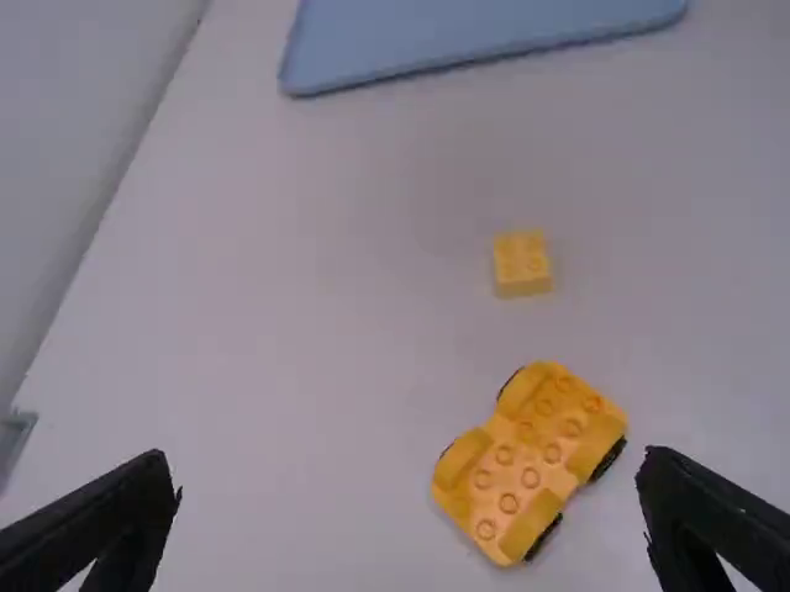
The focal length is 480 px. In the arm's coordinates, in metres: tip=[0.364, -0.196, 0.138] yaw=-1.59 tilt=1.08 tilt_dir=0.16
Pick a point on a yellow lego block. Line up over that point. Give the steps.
Yellow lego block: pixel (506, 480)
Where the gripper would land: (512, 555)
Error right in the image: about 0.002 m
Error up in the image: about 0.031 m
Image right, in the arm's axes = (cos(yaw), sin(yaw)) = (cos(-1.59), sin(-1.59)) = (-0.019, -1.000)
Image up, in the arm's axes = (-sin(yaw), cos(yaw)) = (1.000, -0.019)
Move = error right * image right + error up * image up = 0.002 * (-0.019, -1.000) + 0.031 * (1.000, -0.019) = (0.031, -0.003) m
Goal = tip + move = (0.364, -0.196) + (0.031, -0.003) = (0.395, -0.199) m
Length of the move = sqrt(0.031^2 + (-0.003)^2) = 0.031 m
Already lined up (within 0.02 m)? 0.031 >= 0.02, so no
